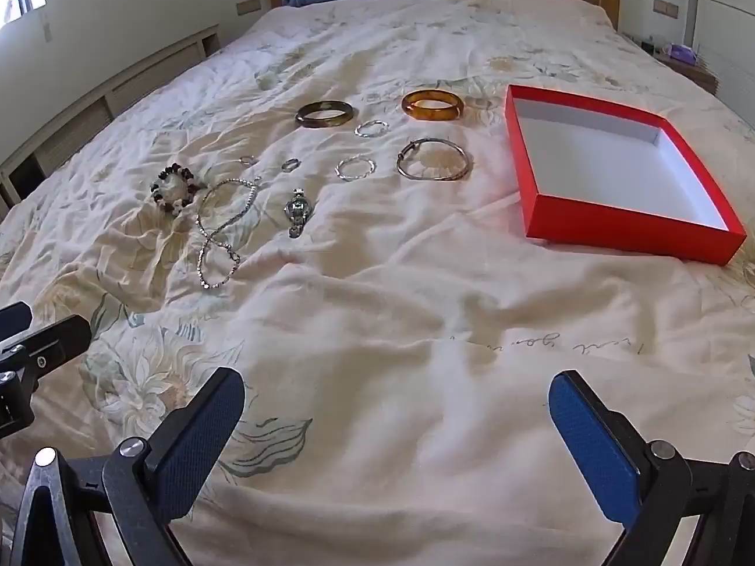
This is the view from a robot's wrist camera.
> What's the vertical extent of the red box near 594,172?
0.043 m
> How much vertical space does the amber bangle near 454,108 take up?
0.017 m
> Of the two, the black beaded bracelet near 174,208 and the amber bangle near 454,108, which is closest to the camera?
the black beaded bracelet
